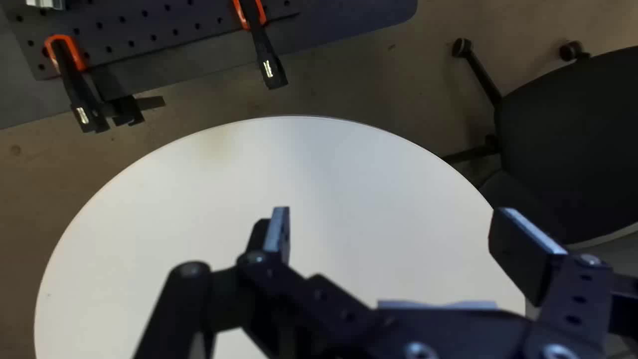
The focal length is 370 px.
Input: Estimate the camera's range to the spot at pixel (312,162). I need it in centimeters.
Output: It's about 50.8 centimeters away.
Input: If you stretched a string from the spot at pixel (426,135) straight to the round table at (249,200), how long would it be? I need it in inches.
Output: Around 40.1 inches, point to point.
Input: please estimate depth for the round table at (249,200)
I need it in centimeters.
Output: Estimated at 52.5 centimeters.
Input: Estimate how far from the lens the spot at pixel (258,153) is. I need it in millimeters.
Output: The depth is 509 millimeters.
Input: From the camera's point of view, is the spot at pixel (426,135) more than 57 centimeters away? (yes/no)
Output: yes
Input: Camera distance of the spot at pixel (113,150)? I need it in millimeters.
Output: 1326 millimeters, roughly.
